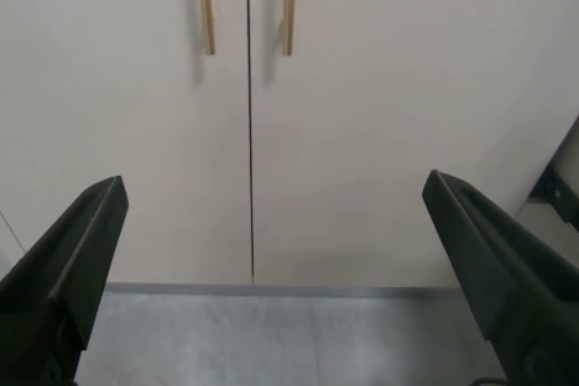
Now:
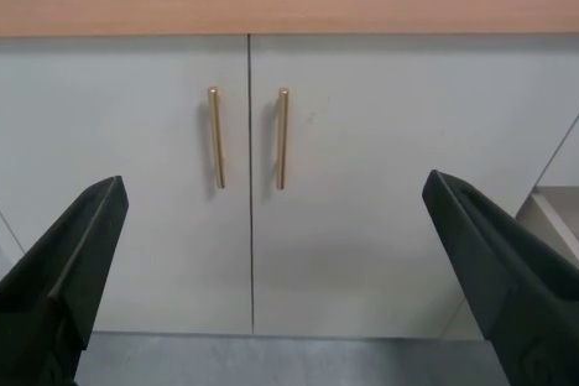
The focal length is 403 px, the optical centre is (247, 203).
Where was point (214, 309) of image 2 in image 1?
[207, 251]
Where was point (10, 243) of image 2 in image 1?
out of view
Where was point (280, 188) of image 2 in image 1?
[286, 55]
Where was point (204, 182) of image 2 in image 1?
[190, 56]
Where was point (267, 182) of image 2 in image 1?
[270, 54]
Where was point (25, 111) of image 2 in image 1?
out of view
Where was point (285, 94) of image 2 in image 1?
out of view
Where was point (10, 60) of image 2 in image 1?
out of view
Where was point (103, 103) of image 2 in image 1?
out of view
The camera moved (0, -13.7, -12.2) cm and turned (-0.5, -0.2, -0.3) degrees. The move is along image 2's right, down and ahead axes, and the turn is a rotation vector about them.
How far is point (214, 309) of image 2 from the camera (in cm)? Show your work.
Same point in image 1: (207, 251)
Lens distortion: small
Without the rotation = (207, 251) rotated by (0.5, 0.2, 0.3) degrees = (208, 247)
Disparity in y = 247 − 309 = -62 px
Pixels from centre = 247 − 203 = 44 px
Depth = (focal length × move down − pixels from centre × move ahead) ÷ disparity = (403 × (-13.7) − 44 × (-12.2)) ÷ (-62) = (-5521.1 − (-536.8)) ÷ (-62) = -4984.3 ÷ (-62) = 80.4 cm
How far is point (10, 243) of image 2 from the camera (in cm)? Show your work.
Same point in image 1: out of view, so can't triangulate
Depth by eye ≈ 68.2 cm
